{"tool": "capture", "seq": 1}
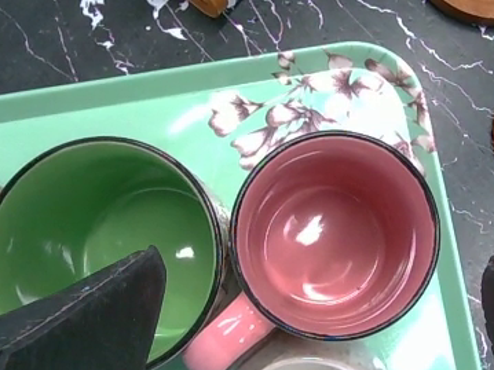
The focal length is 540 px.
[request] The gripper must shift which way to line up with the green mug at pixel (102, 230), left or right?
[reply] left
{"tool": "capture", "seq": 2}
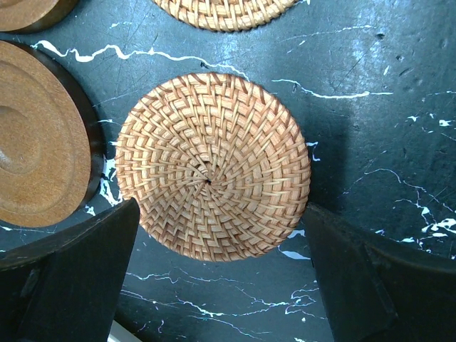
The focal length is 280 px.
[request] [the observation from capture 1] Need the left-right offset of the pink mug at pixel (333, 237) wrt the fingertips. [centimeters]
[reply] 0.6 centimeters to the right to line up with the pink mug at pixel (333, 237).
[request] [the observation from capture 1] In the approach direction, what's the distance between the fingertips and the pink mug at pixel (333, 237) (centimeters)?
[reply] Approx. 11.4 centimeters.
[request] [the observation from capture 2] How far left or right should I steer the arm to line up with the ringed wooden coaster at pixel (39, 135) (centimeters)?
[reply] 10.2 centimeters to the left or so.
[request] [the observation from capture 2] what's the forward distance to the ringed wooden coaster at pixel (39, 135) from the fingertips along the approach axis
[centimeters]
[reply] 3.4 centimeters forward.
